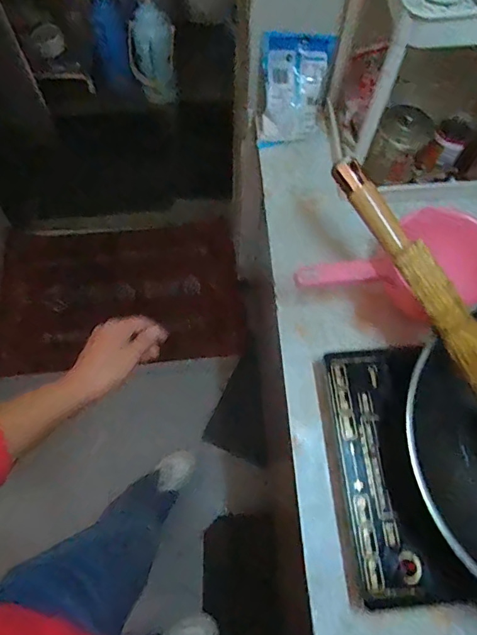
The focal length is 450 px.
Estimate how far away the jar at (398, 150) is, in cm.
65.1
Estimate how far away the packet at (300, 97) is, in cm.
70.9
